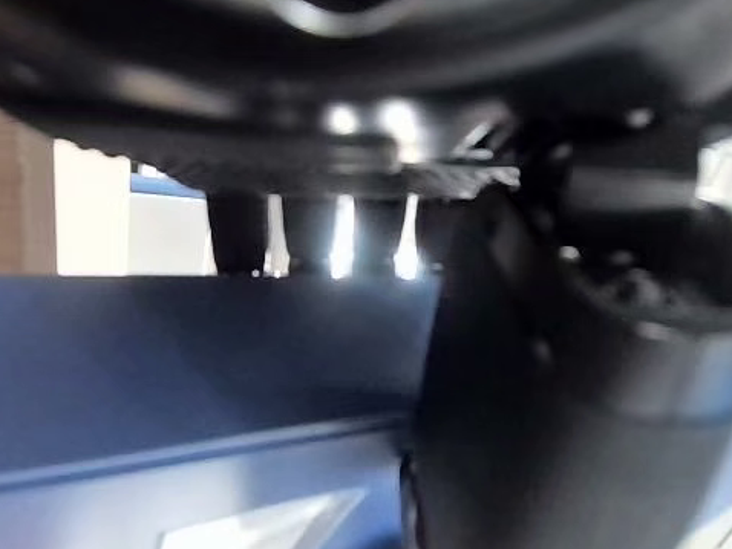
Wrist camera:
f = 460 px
the surface at [247, 179] depth (from camera): 7.1cm.
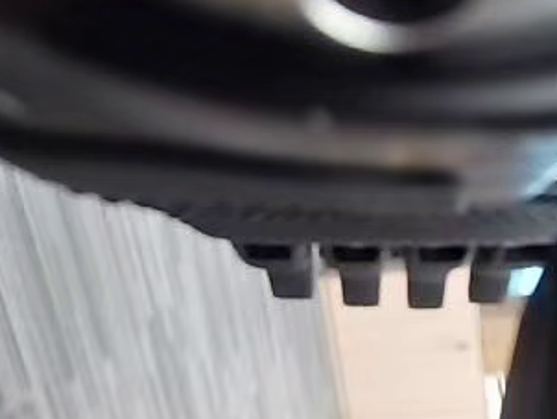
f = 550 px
the surface at [556, 246] depth (from camera): 5.5cm.
